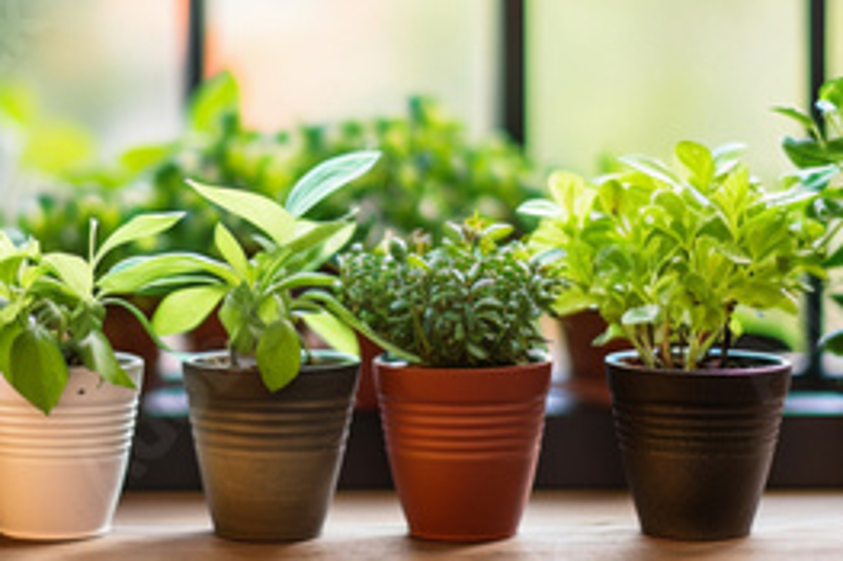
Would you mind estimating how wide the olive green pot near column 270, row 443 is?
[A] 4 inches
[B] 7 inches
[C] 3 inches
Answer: A
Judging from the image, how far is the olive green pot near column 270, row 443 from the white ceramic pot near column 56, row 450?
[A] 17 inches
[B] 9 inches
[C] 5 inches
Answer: C
